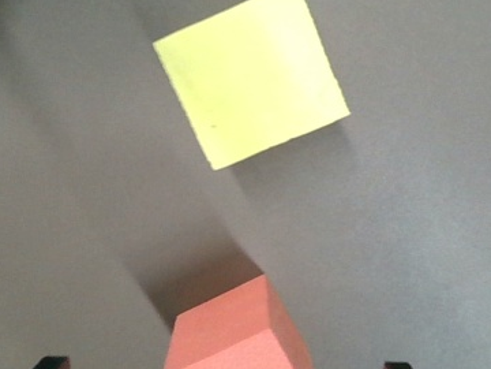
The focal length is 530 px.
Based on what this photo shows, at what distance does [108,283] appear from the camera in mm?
310

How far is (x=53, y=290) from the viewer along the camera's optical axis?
0.312 m

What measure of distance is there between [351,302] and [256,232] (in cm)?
7.1

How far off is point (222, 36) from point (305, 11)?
0.114ft

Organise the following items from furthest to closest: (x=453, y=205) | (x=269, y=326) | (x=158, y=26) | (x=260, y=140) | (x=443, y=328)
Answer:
(x=443, y=328)
(x=453, y=205)
(x=158, y=26)
(x=269, y=326)
(x=260, y=140)

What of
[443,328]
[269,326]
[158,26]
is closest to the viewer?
[269,326]

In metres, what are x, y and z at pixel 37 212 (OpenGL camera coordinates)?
(-0.116, -0.016, -0.299)

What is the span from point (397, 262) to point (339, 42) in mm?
129

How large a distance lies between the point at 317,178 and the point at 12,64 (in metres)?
0.171

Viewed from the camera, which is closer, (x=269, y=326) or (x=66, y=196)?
(x=269, y=326)

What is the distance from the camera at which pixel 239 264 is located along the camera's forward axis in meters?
0.305

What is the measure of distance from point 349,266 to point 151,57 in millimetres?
159

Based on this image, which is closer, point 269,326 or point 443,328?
point 269,326

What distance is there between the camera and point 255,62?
217mm

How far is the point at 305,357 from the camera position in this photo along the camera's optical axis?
292 mm

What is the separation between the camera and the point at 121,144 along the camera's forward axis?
0.945 feet

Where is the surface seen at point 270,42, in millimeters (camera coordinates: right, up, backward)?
(10, 57, -215)

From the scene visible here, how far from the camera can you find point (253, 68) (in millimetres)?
218

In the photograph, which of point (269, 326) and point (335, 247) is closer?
point (269, 326)

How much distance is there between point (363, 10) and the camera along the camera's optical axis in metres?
0.267

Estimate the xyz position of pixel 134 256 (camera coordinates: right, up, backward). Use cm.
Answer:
(-6.4, -4.1, -30.5)

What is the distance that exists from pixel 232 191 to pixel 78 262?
99mm

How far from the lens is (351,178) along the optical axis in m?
0.291
